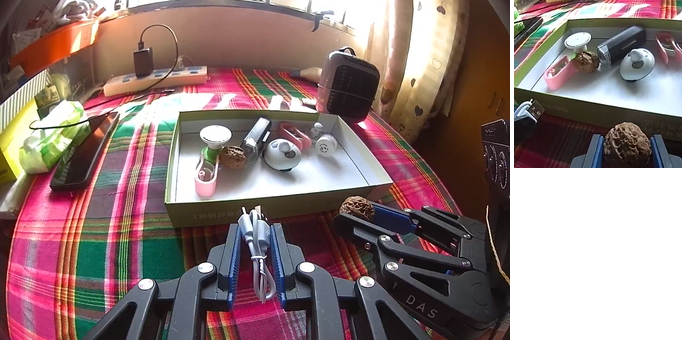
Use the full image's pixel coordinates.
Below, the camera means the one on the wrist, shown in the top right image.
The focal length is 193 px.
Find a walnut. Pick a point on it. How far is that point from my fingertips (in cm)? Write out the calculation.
Where the fingertips would meet: at (626, 144), depth ~ 12.9 cm
Walnut: at (628, 147), depth ~ 10.1 cm
Ahead = object depth - fingertip depth = 10.1 - 12.9 = -2.8 cm
Right of the fingertips ~ 0.1 cm
Down from the fingertips ~ -0.6 cm
Total distance = sqrt(ahead**2 + right**2 + down**2) = sqrt((-2.8)**2 + 0.1**2 + (-0.6)**2) = 2.9 cm
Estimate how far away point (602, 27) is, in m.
0.26
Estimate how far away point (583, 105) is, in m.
0.15
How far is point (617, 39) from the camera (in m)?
0.22
